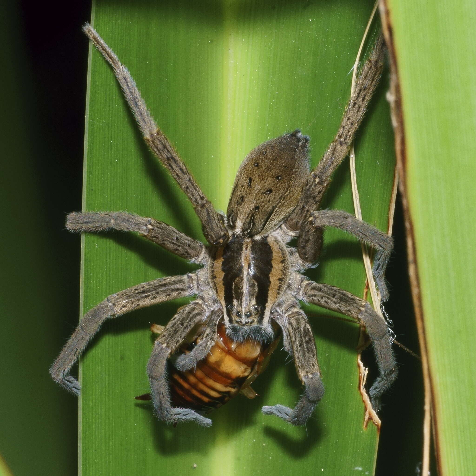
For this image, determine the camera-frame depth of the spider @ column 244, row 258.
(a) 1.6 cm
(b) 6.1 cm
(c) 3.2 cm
b
